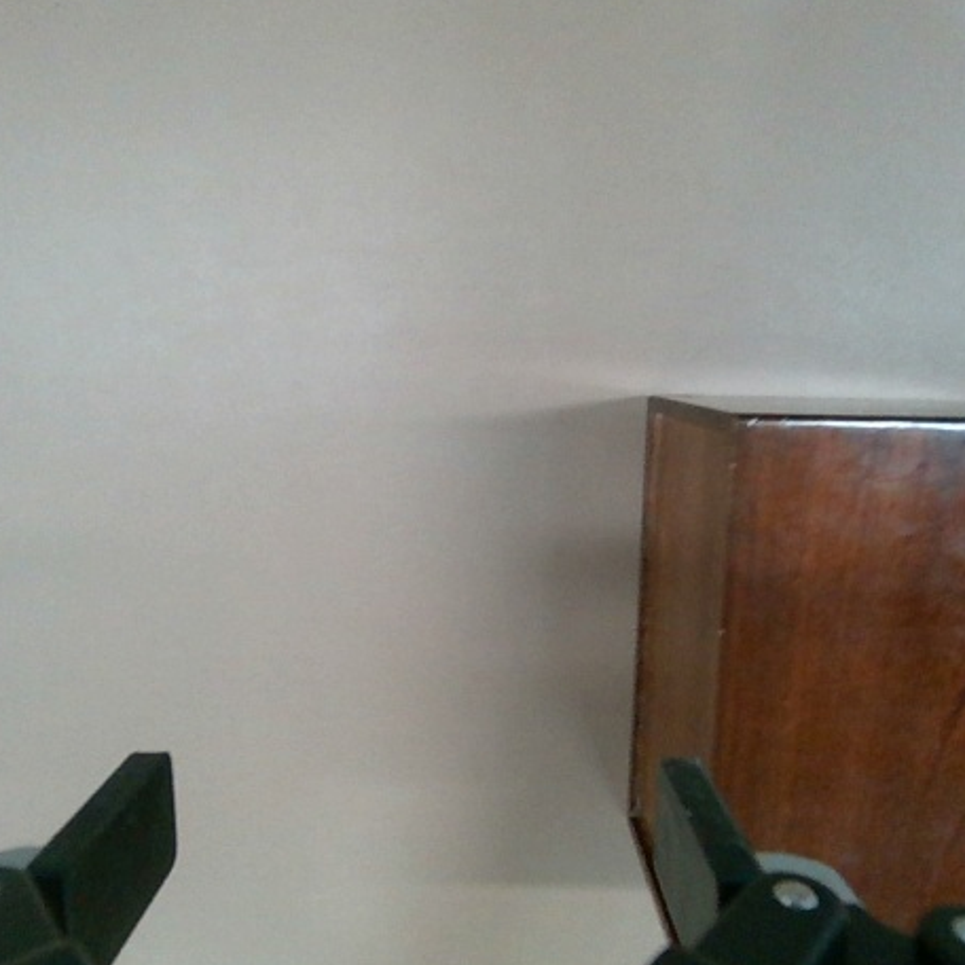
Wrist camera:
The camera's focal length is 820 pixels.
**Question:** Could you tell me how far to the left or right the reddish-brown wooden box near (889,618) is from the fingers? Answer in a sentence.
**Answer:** The lateral move that lines the hand up with the reddish-brown wooden box near (889,618) is 0.231 m to the right.

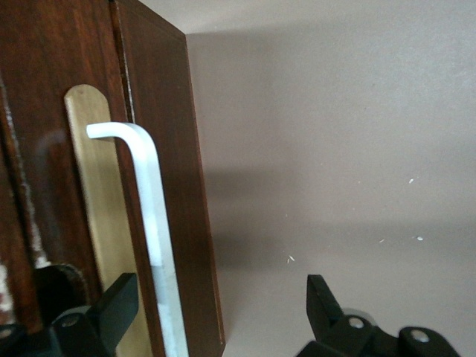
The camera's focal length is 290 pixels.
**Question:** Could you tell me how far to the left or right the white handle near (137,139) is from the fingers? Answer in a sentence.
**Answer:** The lateral move that lines the hand up with the white handle near (137,139) is 0.040 m to the left.

